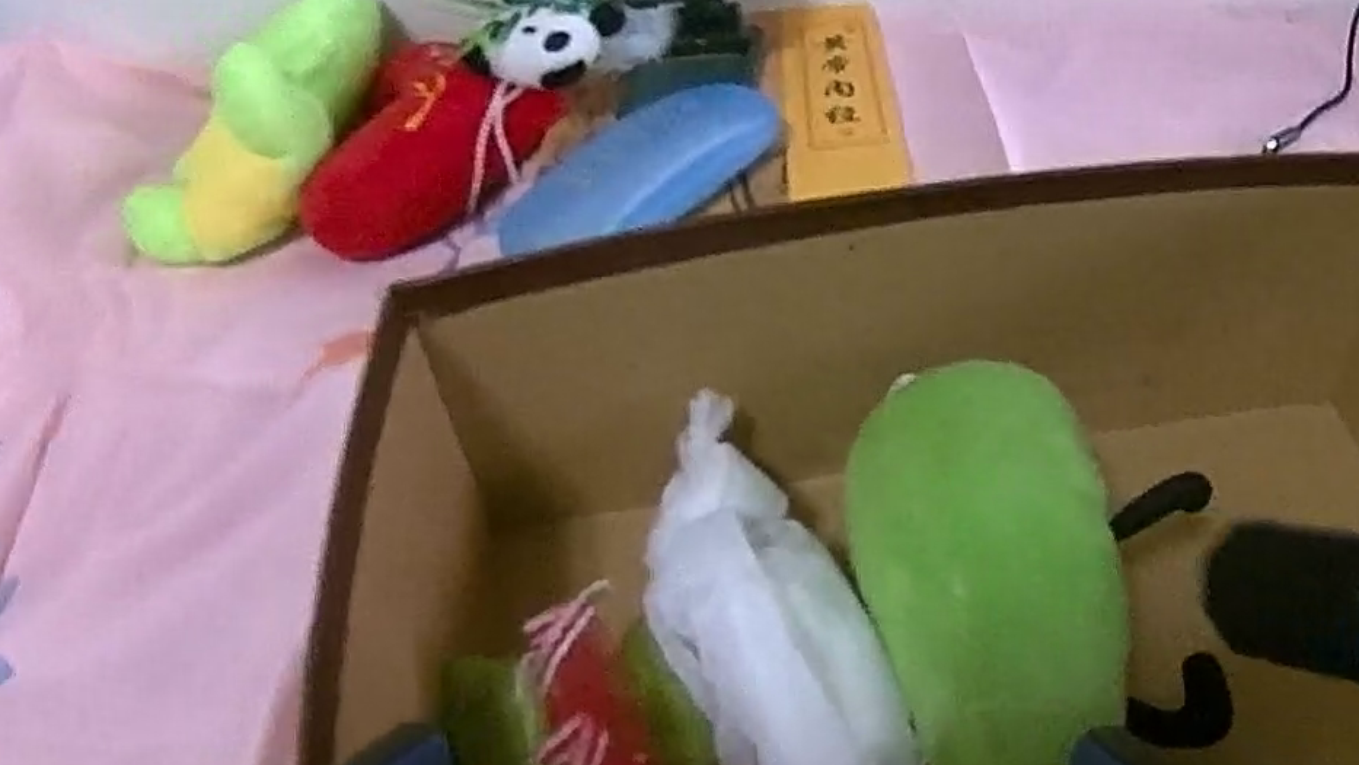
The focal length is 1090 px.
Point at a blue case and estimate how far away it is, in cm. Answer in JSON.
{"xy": [680, 149], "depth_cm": 46.6}
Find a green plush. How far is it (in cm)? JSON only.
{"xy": [979, 542], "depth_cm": 27.2}
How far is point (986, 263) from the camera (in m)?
0.322
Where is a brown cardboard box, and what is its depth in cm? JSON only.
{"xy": [1215, 312], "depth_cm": 34.7}
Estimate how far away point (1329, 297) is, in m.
0.344
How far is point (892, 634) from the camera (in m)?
0.281
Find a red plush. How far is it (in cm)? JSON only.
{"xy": [453, 136], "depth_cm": 50.8}
